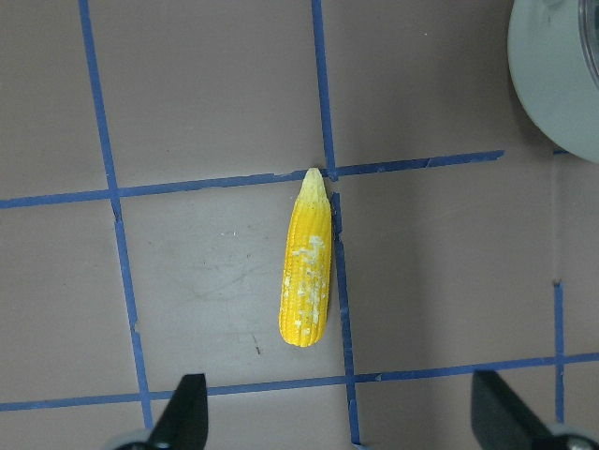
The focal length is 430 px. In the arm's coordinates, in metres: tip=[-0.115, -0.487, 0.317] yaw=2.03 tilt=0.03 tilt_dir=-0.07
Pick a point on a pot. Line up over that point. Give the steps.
Pot: pixel (561, 74)
Spot straight below the gripper: (319, 245)
Gap right in the image ≈ 0.200 m
Gap up in the image ≈ 0.153 m
Image right, in the arm's axes = (cos(yaw), sin(yaw)) = (cos(2.03), sin(2.03)) = (-0.443, 0.896)
Image up, in the arm's axes = (-sin(yaw), cos(yaw)) = (-0.896, -0.443)
Move = gap right × image right + gap up × image up = 0.200 × (-0.443, 0.896) + 0.153 × (-0.896, -0.443) = (-0.226, 0.111) m
Goal = tip + move = (-0.115, -0.487) + (-0.226, 0.111) = (-0.341, -0.376) m
Length of the move = √((-0.226)² + 0.111²) = 0.252 m
Lined up already (within 0.02 m)? 0.252 ≥ 0.02, so no
